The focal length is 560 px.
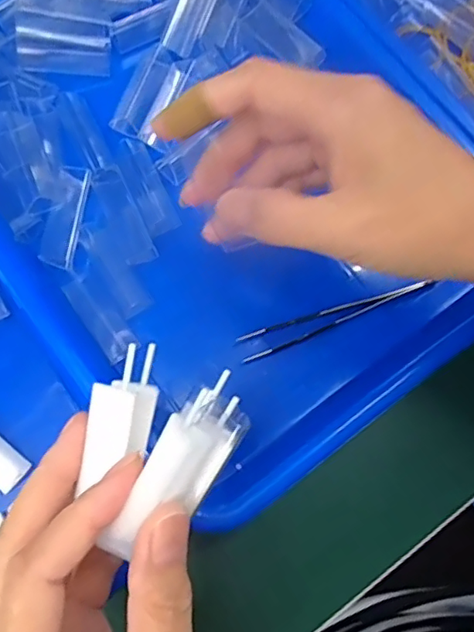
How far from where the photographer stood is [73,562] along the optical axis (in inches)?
6.78

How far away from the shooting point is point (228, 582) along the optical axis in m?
0.34

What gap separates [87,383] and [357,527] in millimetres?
204

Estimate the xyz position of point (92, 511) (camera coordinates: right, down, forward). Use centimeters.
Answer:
(-4.7, 6.4, 17.7)

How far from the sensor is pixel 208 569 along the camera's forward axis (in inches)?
13.47

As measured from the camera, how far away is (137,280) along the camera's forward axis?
0.30 meters

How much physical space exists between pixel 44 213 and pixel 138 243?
53 millimetres

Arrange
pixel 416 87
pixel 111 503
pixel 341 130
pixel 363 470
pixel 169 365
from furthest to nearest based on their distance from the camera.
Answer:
1. pixel 363 470
2. pixel 416 87
3. pixel 169 365
4. pixel 341 130
5. pixel 111 503

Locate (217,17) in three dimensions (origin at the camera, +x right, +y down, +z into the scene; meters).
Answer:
(-0.012, -0.182, 0.344)

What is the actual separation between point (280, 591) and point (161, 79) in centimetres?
32.3

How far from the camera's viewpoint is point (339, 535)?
360 mm

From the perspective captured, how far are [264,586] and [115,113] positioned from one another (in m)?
0.30

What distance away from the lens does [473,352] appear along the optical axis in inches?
13.13

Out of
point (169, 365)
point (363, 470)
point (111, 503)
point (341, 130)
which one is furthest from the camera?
point (363, 470)

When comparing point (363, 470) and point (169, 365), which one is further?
point (363, 470)

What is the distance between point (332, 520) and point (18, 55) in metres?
0.34

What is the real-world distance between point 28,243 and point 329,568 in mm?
268

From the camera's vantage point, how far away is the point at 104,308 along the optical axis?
294 mm

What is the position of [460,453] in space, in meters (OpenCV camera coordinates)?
(0.135, 0.084, 0.348)

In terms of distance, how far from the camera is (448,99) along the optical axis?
0.32 meters

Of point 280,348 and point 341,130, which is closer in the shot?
point 341,130

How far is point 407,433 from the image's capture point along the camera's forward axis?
0.36 m

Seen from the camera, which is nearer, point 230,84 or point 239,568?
point 230,84
